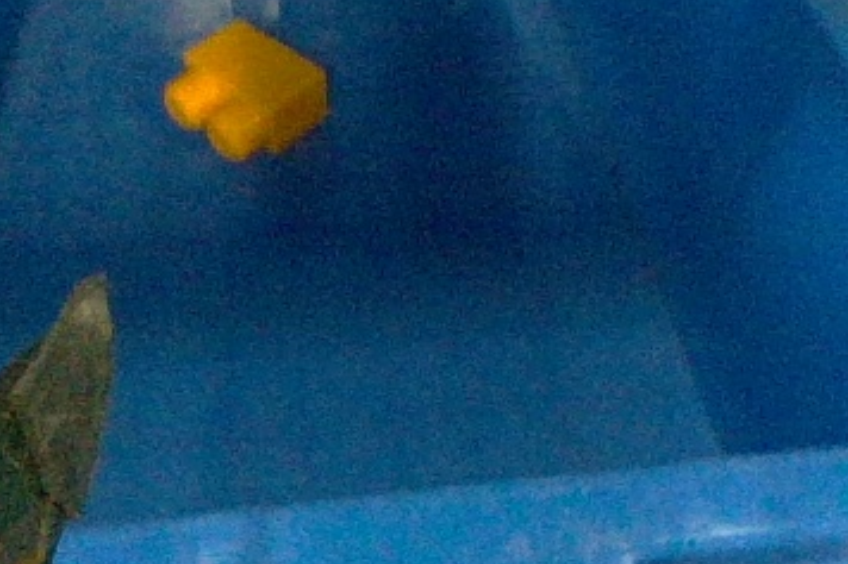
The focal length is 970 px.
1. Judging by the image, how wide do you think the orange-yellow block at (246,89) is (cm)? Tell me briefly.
Looks like 7.1 centimetres.
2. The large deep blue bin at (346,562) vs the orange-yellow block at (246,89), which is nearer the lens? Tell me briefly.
The large deep blue bin is closer to the camera.
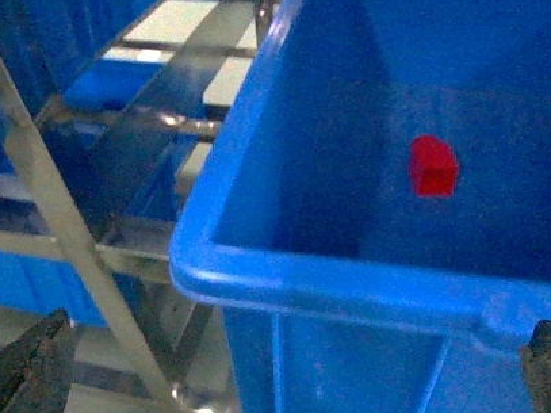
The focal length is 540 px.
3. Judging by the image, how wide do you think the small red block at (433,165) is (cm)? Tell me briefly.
Looks like 4.5 centimetres.
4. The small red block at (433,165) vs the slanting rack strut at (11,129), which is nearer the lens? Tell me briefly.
The slanting rack strut is closer to the camera.
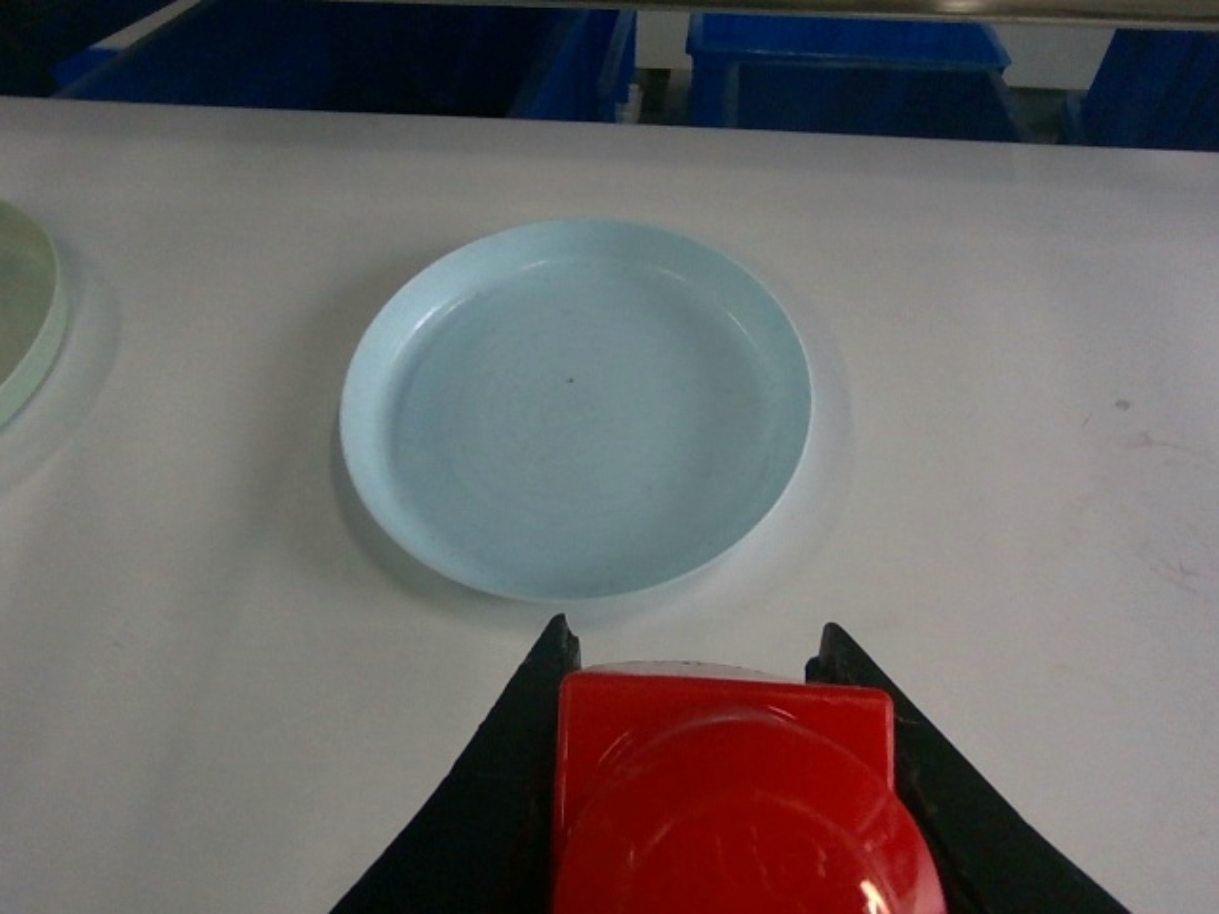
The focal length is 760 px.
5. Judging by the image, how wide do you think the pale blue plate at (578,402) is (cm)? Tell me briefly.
Looks like 18.2 centimetres.
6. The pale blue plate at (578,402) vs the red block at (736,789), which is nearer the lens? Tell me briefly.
The red block is closer to the camera.
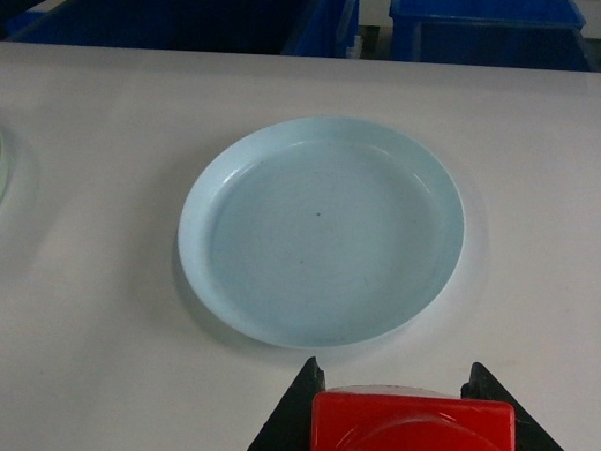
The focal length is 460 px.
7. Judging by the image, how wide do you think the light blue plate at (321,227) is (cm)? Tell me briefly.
Looks like 18.3 centimetres.
